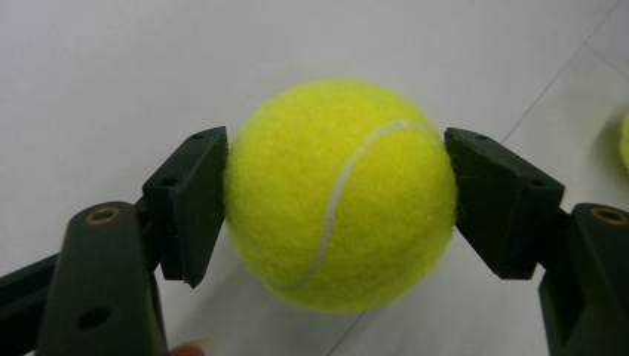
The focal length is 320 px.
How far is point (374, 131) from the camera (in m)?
0.079
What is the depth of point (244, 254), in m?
0.094
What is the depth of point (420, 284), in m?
0.134
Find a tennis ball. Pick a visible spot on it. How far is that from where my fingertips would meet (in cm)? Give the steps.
Where the fingertips would meet: pixel (328, 164), depth ≈ 10.8 cm
Tennis ball: pixel (341, 189), depth ≈ 7.6 cm
Forward = object depth - fingertip depth = 7.6 - 10.8 = -3.2 cm
Right of the fingertips ≈ 0.2 cm
Down from the fingertips ≈ 0.7 cm
Straight-line distance = √(forward² + right² + down²) = √((-3.2)² + 0.2² + 0.7²) = 3.3 cm
